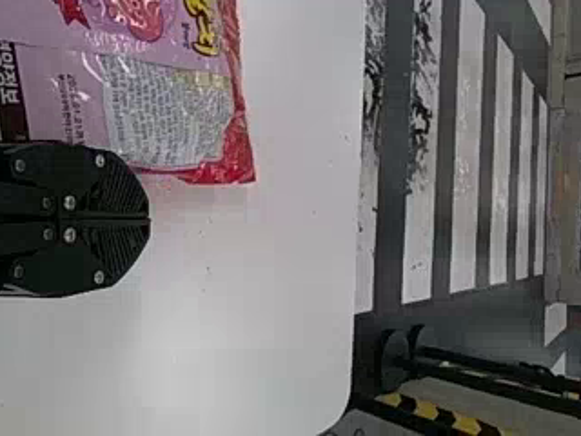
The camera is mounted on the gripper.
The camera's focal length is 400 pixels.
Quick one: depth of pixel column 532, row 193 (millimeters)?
about 4687 mm

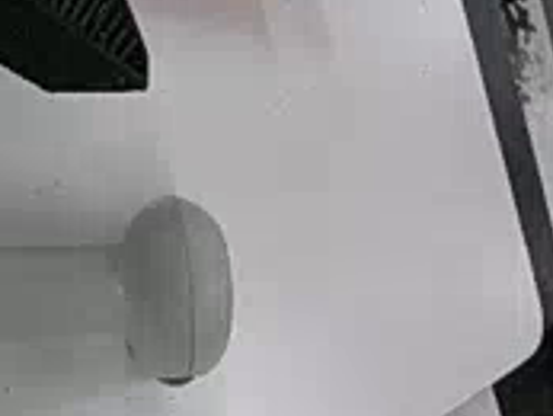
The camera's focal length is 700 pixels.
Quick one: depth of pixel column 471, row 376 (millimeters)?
about 460 mm

